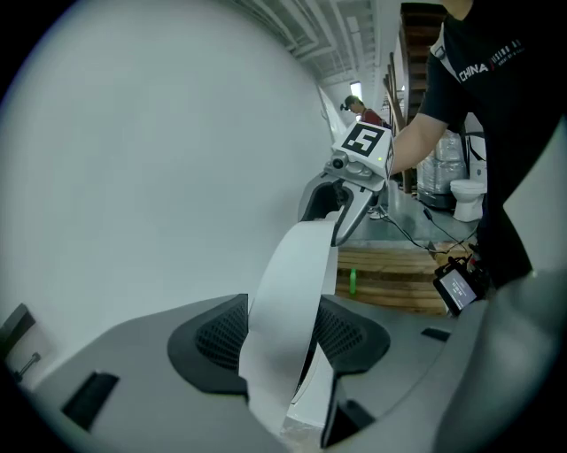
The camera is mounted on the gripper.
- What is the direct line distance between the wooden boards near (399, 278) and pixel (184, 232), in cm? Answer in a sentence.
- The wooden boards near (399, 278) and pixel (184, 232) sit about 142.5 cm from each other.
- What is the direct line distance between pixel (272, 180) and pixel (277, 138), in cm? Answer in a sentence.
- Pixel (272, 180) and pixel (277, 138) sit about 26.6 cm from each other.
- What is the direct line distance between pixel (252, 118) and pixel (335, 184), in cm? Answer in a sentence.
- Pixel (252, 118) and pixel (335, 184) sit about 54.8 cm from each other.
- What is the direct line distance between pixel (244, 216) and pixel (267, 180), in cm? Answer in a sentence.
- Pixel (244, 216) and pixel (267, 180) sit about 21.4 cm from each other.
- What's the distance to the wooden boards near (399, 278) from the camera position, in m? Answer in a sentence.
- The camera is separated from the wooden boards near (399, 278) by 0.877 m.
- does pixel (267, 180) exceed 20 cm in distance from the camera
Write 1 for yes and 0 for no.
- 1
